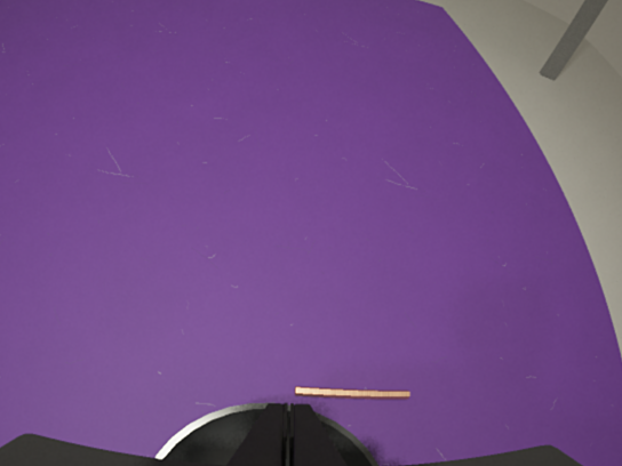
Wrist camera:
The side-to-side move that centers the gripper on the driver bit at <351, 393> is 3.6 centimetres to the right.
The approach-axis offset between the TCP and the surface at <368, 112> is 20.7 centimetres.
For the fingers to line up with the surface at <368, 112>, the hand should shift 7.5 centimetres to the right.
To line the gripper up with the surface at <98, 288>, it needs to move 12.2 centimetres to the left.
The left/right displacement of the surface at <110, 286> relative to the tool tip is 11.5 centimetres to the left.
